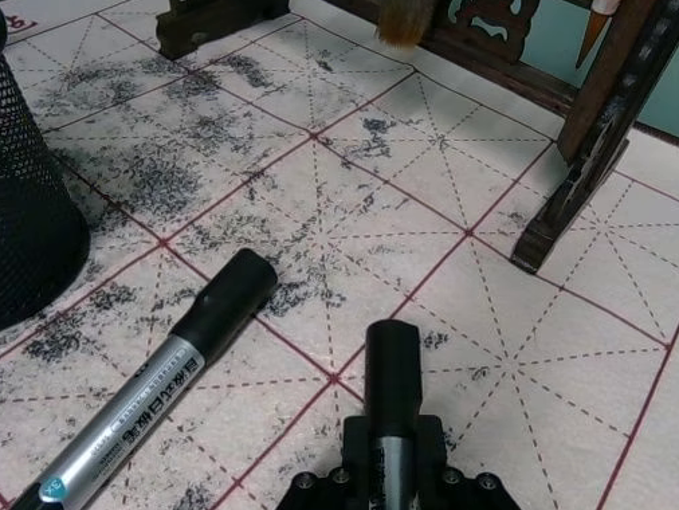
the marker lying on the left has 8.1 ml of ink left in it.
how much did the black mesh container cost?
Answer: i can't tell its price from the photo.
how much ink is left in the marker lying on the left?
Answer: it has 8.1 ml of ink left.
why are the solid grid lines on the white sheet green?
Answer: they're not green, they're red
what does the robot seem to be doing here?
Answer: gripping a marker pen
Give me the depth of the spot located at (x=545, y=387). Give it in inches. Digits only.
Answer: 8.0
